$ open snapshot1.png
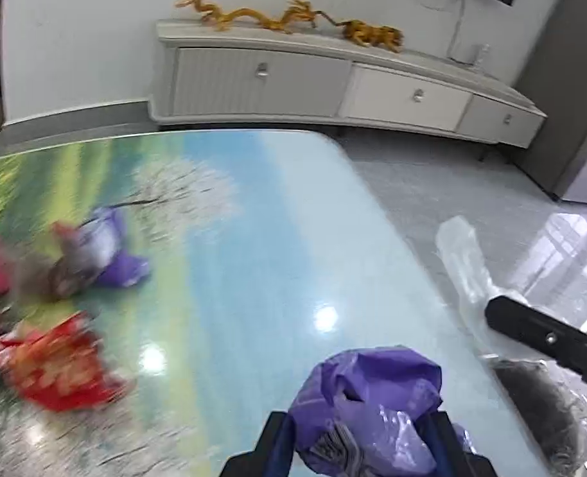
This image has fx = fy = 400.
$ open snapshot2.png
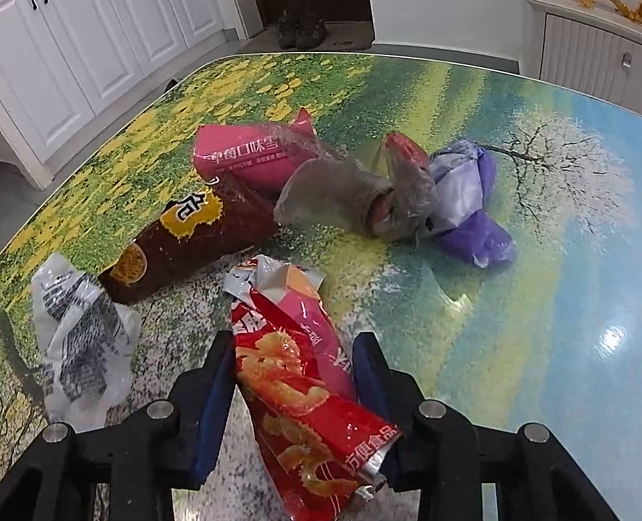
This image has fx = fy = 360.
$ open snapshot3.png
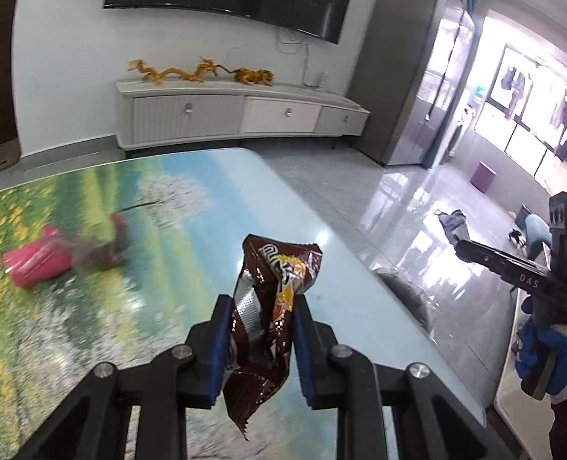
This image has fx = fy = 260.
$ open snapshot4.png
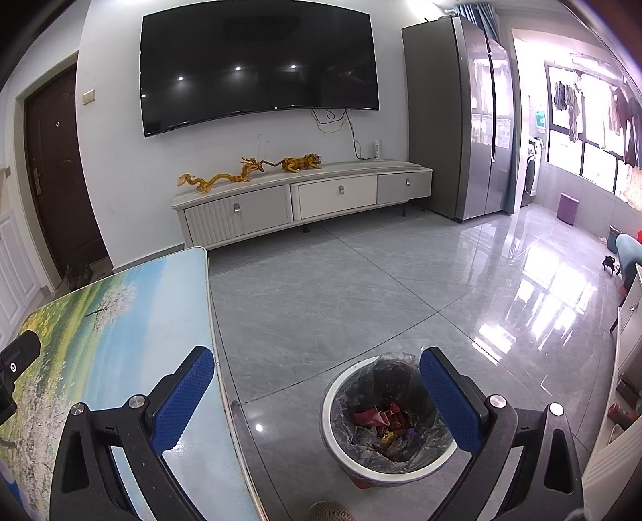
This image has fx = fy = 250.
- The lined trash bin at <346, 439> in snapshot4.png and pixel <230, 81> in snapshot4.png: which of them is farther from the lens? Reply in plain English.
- As for the lined trash bin at <346, 439> in snapshot4.png and pixel <230, 81> in snapshot4.png, the farther away is pixel <230, 81> in snapshot4.png.
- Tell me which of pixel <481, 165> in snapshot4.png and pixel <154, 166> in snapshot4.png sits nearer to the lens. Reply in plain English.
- When pixel <481, 165> in snapshot4.png and pixel <154, 166> in snapshot4.png are compared by distance to the camera, the closer is pixel <154, 166> in snapshot4.png.
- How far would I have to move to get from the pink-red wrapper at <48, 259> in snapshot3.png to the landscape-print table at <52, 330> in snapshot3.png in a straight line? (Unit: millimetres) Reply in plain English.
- The distance from the pink-red wrapper at <48, 259> in snapshot3.png to the landscape-print table at <52, 330> in snapshot3.png is 67 mm.
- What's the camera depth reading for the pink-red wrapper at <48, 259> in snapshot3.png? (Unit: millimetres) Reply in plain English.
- The camera sees the pink-red wrapper at <48, 259> in snapshot3.png at a depth of 169 mm.
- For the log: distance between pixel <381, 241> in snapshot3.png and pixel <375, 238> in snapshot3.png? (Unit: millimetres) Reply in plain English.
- The actual distance between pixel <381, 241> in snapshot3.png and pixel <375, 238> in snapshot3.png is close to 36 mm.
